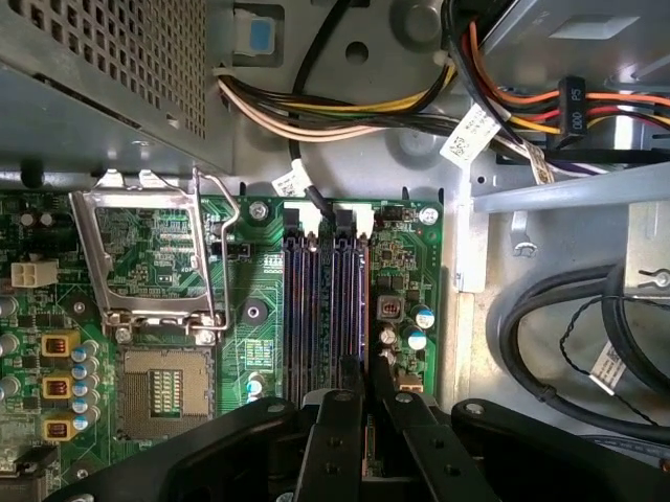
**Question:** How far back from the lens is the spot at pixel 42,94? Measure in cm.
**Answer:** about 6.6 cm

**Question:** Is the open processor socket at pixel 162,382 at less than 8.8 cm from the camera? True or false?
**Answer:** false

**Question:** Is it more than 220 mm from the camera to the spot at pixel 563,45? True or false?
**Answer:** false

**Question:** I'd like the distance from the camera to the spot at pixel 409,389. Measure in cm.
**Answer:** about 17.2 cm

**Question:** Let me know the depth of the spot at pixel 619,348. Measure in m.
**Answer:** about 0.169 m

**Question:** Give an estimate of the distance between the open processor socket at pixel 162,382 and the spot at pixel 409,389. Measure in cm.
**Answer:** about 10.6 cm

